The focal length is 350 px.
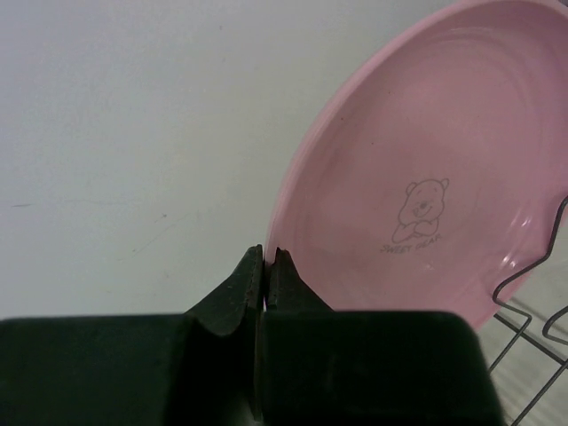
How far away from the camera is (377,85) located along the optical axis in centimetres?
13.1

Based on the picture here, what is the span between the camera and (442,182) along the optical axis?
6.71 inches

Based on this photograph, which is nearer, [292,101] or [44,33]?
[44,33]

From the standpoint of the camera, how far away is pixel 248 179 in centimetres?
27.7

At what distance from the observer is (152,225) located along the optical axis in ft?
0.835

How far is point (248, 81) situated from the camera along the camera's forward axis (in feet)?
0.768

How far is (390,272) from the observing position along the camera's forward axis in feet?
0.618

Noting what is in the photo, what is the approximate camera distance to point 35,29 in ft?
0.544

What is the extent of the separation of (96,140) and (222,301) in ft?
0.540

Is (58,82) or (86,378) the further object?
(58,82)

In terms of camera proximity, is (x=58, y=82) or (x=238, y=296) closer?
(x=238, y=296)

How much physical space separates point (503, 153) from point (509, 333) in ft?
0.553

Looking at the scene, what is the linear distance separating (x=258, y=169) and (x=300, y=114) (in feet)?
0.175

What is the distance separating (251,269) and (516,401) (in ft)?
0.870

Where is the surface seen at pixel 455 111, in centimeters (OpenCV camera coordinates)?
(7.5, -4.5, 15.4)

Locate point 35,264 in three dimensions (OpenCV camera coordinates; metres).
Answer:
(-0.164, 0.033, 0.223)

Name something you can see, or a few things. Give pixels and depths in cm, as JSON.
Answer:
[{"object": "pink plate", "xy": [426, 177], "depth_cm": 16.6}]

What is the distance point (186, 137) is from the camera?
0.763ft
